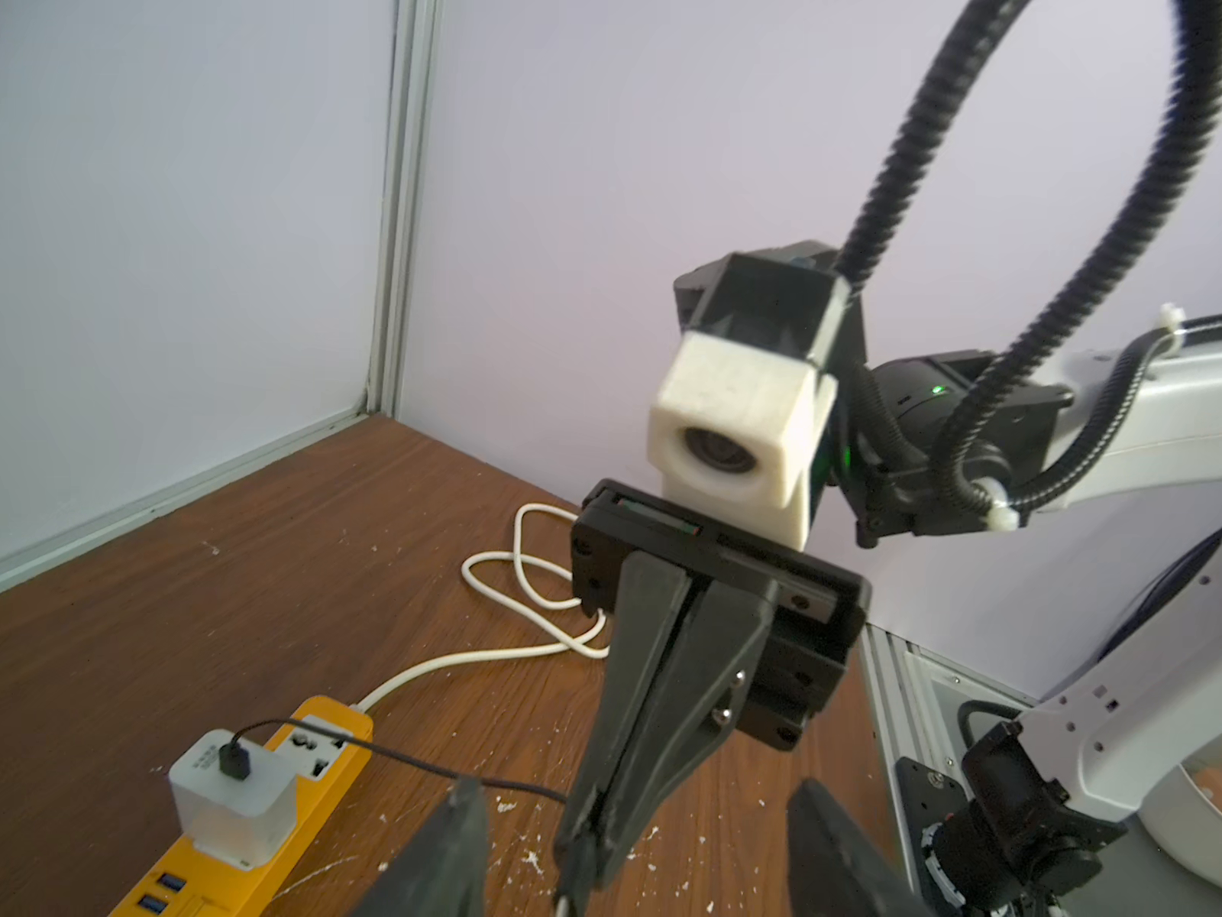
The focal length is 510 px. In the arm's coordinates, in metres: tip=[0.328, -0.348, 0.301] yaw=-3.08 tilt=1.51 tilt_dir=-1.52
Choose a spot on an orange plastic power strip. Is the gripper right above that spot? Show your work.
Orange plastic power strip: at (192, 883)
Going straight down, the gripper lands at: (578, 908)
Offset right in the image ~ -0.158 m
Offset up in the image ~ 0.072 m
Image right, in the arm's axes = (cos(yaw), sin(yaw)) = (cos(-3.08), sin(-3.08)) = (-0.998, -0.062)
Image up, in the arm's axes = (-sin(yaw), cos(yaw)) = (0.062, -0.998)
Move = offset right * image right + offset up * image up = -0.158 * (-0.998, -0.062) + 0.072 * (0.062, -0.998) = (0.162, -0.062) m
New position = tip + move = (0.328, -0.348) + (0.162, -0.062) = (0.490, -0.410) m
Distance to move = sqrt(0.162**2 + (-0.062)**2) = 0.173 m
Lined up (within 0.02 m)? 0.173 >= 0.02, so no
